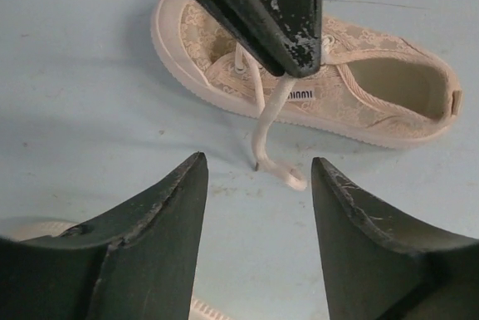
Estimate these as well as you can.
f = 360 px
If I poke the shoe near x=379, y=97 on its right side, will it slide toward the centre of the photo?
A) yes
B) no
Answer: A
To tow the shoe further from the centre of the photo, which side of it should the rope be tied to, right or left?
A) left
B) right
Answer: B
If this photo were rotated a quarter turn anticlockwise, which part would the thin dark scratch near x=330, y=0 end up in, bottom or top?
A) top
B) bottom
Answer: A
